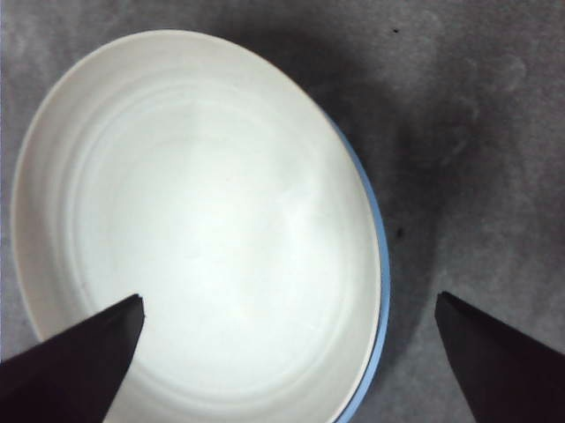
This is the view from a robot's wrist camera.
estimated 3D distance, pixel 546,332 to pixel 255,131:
0.149 metres
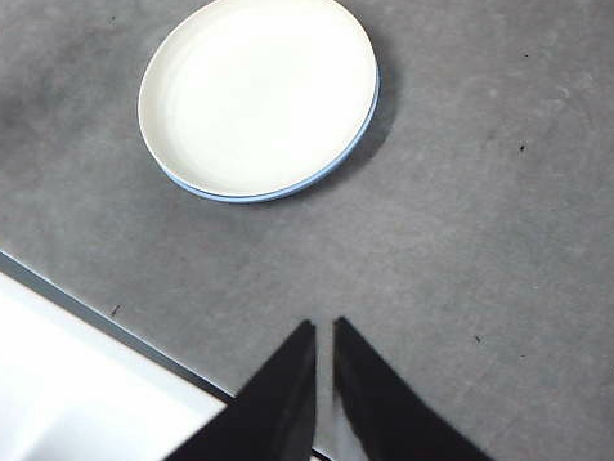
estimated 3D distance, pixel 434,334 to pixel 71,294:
0.284 metres
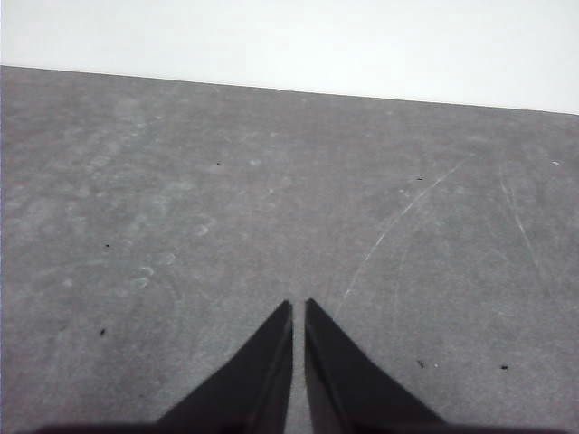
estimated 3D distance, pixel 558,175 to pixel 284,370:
0.525 metres
